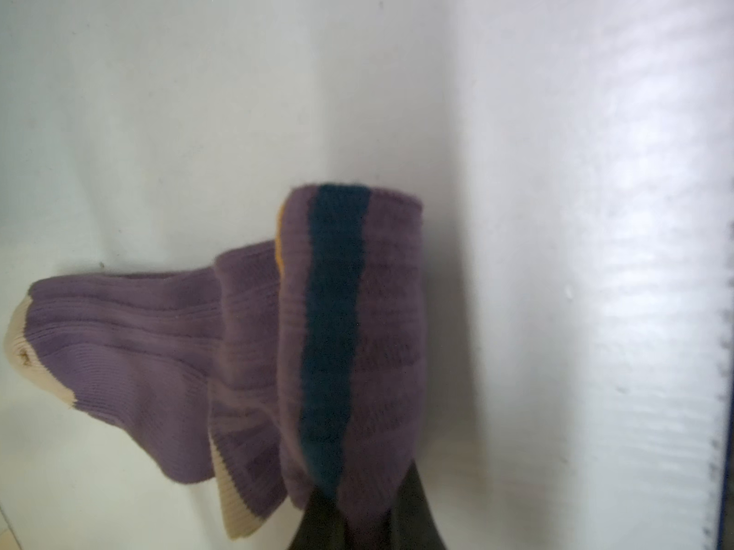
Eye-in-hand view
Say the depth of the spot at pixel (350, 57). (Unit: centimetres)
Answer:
Roughly 7.6 cm.
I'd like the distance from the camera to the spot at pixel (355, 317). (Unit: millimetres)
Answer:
The camera is 62 mm from the spot at pixel (355, 317).
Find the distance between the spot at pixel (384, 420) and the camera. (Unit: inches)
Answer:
Roughly 2.5 in.
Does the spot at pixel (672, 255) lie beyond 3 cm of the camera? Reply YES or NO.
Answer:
YES
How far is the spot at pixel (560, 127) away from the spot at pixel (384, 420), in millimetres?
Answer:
My estimate is 68 mm.
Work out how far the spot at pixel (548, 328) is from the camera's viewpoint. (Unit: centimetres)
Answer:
7.5 cm.
